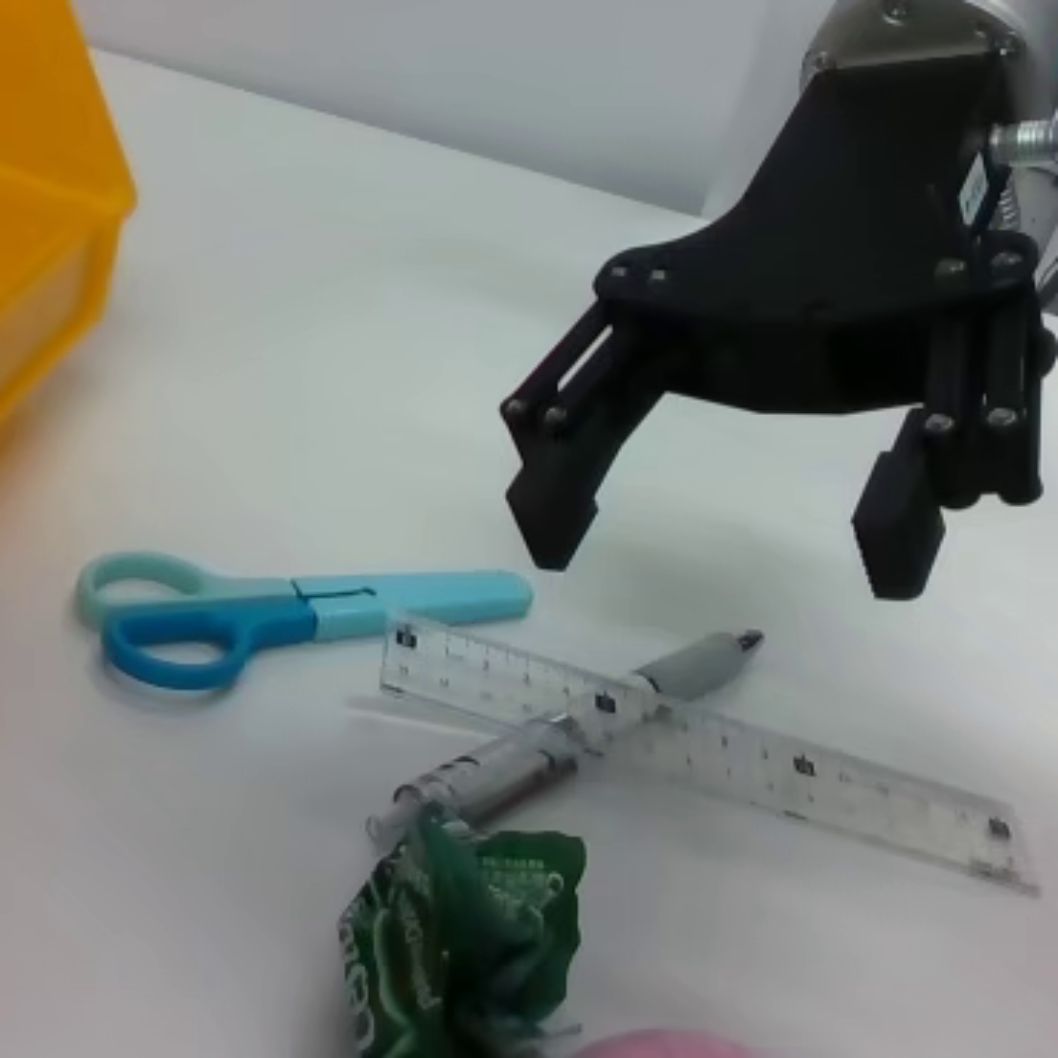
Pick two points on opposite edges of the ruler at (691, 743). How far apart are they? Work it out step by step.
Actual size ≈ 16.0 cm
Edges: (385, 644), (1025, 852)
Size in the image = √((1025 − 385)² + (852 − 644)²) = 673 px
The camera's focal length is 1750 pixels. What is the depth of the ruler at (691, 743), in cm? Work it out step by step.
Distance from the camera = focal length × actual size / size in the image = 1750 × 16.0 / 673 = 41.6 cm
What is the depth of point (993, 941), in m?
0.388
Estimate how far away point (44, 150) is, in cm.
49.5
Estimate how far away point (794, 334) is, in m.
0.348
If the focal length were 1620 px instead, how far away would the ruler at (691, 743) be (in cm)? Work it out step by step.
Distance from the camera = focal length × actual size / size in the image = 1620 × 16.0 / 673 = 38.5 cm
